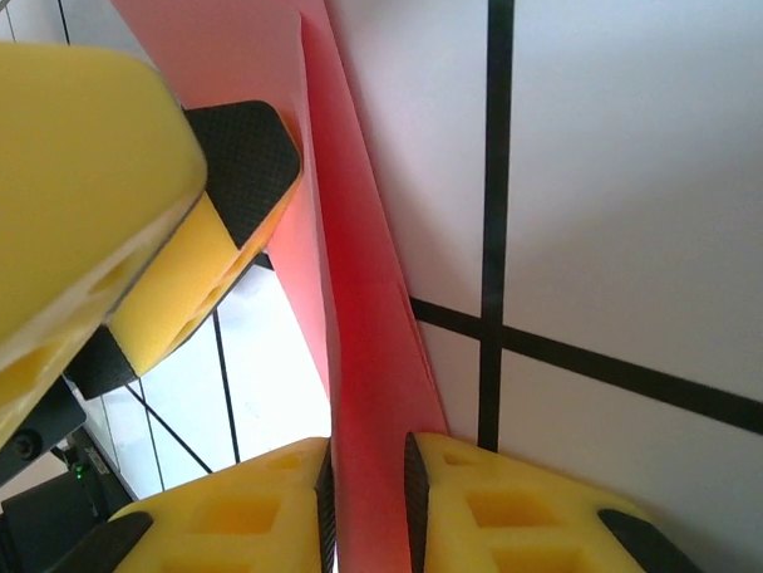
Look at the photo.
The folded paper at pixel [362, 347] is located 0.021 m from the end effector's fingertips.
